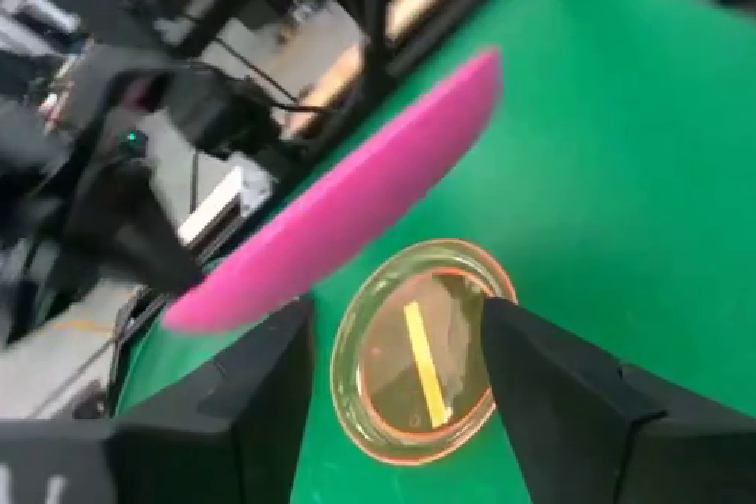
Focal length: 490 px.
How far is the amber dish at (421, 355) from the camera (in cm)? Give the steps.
True size ≈ 15.1 cm
Edges: (397, 463), (440, 242)
Size in the image = √((440 − 397)² + (463 − 242)²) = 225 px
Distance = focal length × true size ÷ size in the image = 490 × 15.1 ÷ 225 = 32.9 cm
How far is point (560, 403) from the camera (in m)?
0.077
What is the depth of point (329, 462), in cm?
35.0
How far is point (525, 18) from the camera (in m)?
0.413
